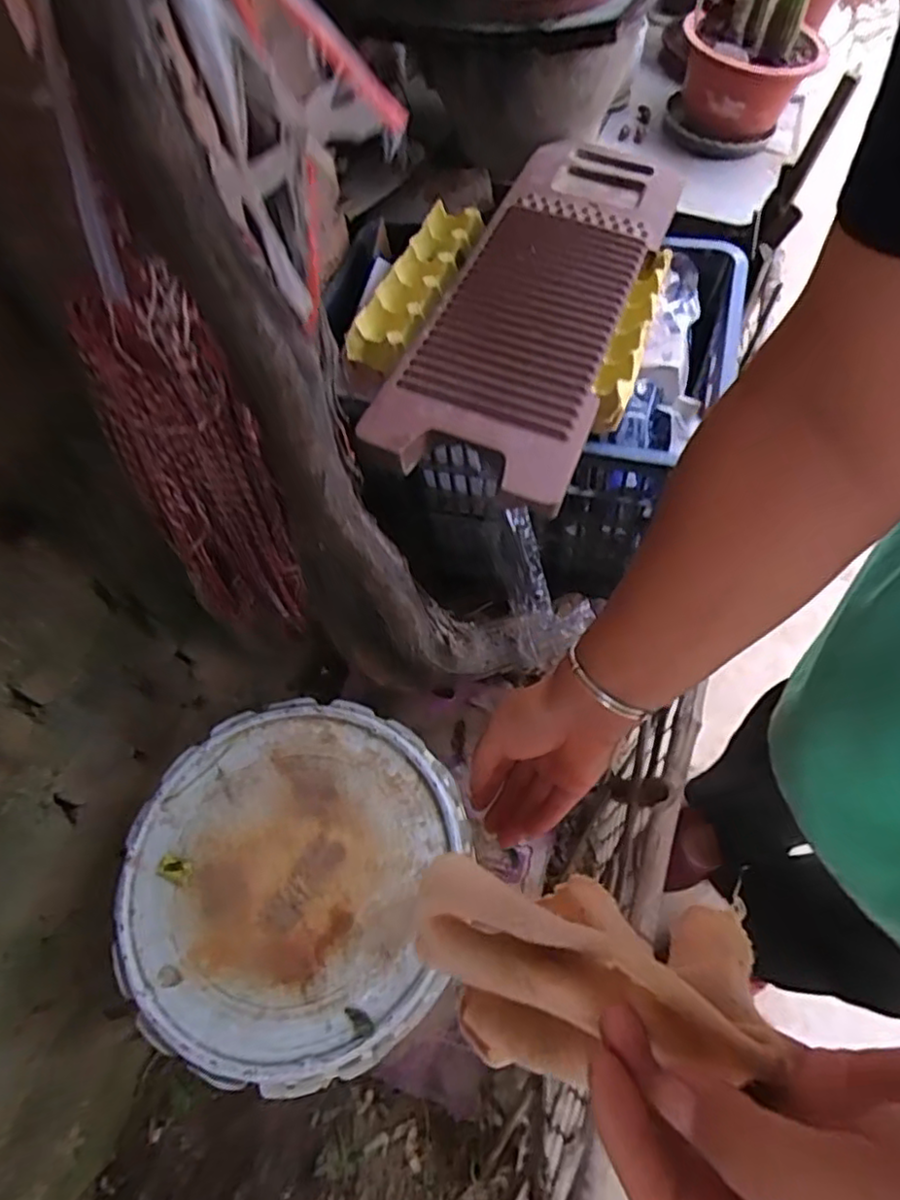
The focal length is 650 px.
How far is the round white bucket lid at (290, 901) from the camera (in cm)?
57.3
